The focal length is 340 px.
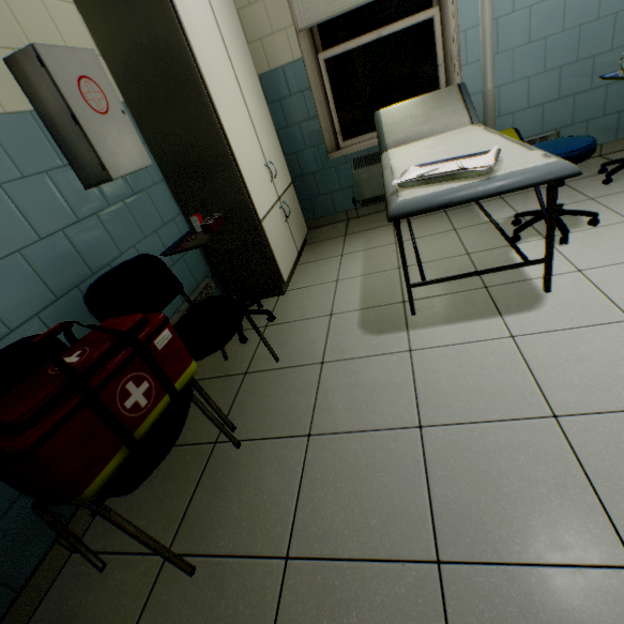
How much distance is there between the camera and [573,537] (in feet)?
3.20

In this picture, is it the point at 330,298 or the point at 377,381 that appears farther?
the point at 330,298

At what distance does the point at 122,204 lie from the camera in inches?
82.4

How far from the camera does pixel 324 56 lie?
332 centimetres

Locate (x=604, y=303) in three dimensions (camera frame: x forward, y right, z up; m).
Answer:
(1.70, 1.47, 0.04)

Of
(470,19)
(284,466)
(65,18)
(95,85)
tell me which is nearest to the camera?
(284,466)

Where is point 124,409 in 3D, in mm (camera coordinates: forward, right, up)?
(1096, -598, -312)

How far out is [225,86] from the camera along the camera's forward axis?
2.37 m

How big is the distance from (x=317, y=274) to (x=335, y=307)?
2.14ft

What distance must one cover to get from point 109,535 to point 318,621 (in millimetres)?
1000

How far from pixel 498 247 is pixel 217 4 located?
266cm

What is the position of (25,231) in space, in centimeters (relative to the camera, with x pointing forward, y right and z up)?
(153, -126, 35)

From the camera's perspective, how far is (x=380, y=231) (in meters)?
3.42

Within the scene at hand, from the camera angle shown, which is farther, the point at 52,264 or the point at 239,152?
the point at 239,152

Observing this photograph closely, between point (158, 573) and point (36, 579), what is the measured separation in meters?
0.49

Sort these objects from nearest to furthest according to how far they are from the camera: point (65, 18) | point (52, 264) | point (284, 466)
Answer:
1. point (284, 466)
2. point (52, 264)
3. point (65, 18)

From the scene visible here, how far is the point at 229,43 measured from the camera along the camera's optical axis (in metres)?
2.58

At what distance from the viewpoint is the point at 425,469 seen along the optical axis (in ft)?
4.20

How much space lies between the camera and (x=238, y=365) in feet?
7.32

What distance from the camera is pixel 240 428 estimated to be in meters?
1.75

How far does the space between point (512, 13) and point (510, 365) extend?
3127 mm

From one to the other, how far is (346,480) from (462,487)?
43 centimetres

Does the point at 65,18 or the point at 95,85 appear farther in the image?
the point at 65,18
